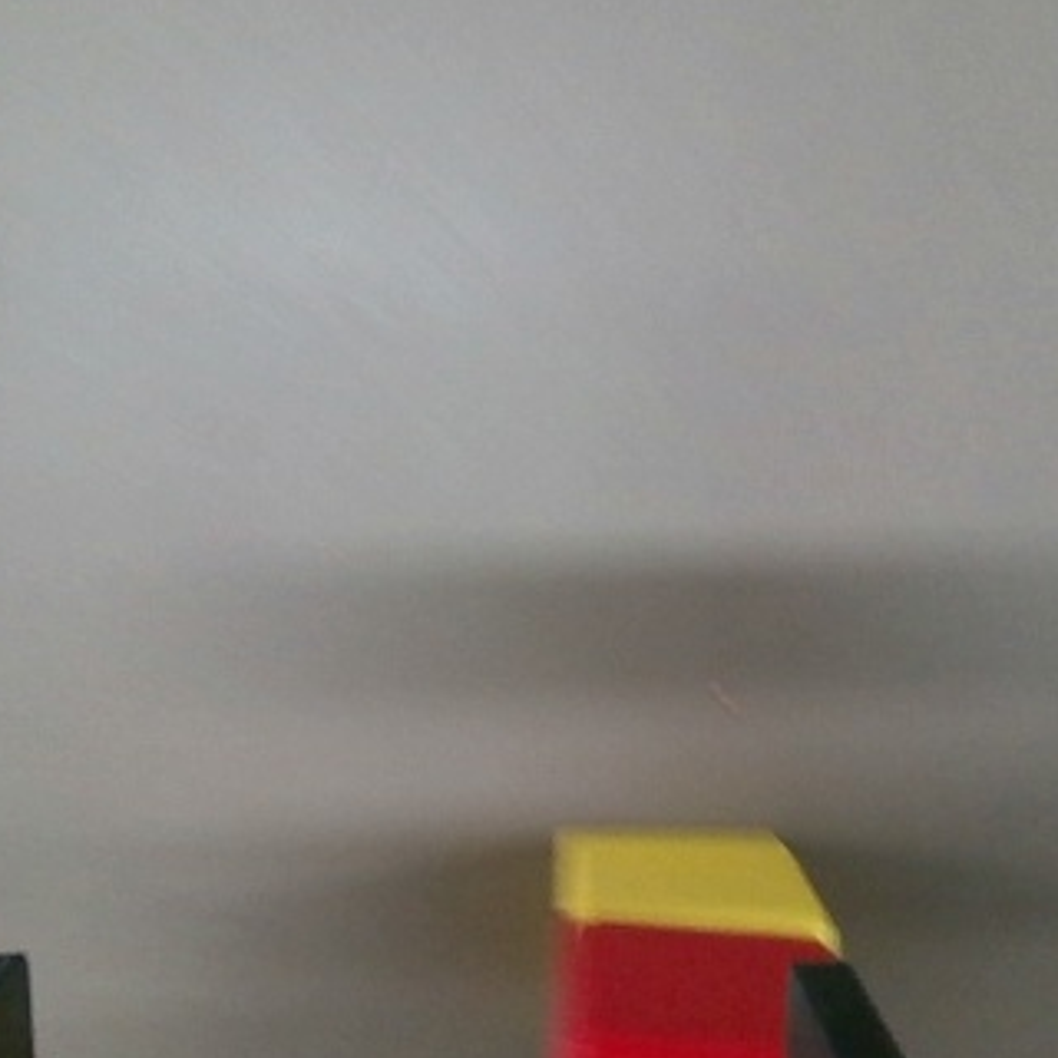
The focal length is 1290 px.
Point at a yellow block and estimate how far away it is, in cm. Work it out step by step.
Pixel: (735, 884)
Edges: (557, 863), (813, 892)
Size in the image = √((813 − 557)² + (892 − 863)²) = 258 px
Real size ≈ 5.5 cm
Distance from the camera = focal length × real size ÷ size in the image = 1290 × 5.5 ÷ 258 = 27.5 cm
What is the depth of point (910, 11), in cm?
27.3
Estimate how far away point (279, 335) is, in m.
0.283
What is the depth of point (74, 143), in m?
0.281
